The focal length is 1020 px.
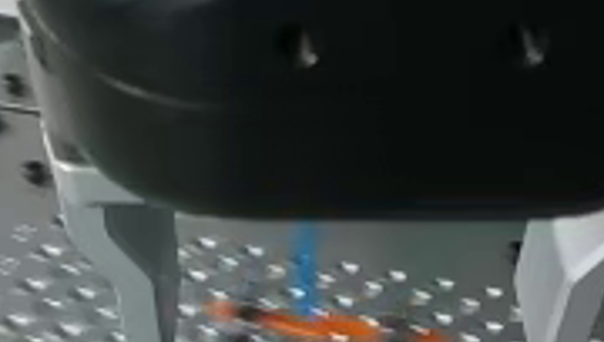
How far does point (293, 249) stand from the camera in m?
0.424

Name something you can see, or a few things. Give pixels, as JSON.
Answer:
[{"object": "orange clip", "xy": [313, 323]}]

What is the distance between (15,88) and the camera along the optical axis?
0.488 metres

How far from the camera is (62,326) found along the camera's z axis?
1.239ft

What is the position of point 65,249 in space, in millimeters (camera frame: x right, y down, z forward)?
(-96, 32, 410)

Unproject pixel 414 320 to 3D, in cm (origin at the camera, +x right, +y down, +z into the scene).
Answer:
(4.4, 5.9, 39.9)

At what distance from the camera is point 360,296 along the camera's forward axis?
16.00 inches

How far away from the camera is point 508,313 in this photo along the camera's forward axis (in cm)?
40.8

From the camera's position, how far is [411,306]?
40.5 cm

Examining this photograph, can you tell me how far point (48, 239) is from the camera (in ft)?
1.356

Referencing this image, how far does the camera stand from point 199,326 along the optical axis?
384mm
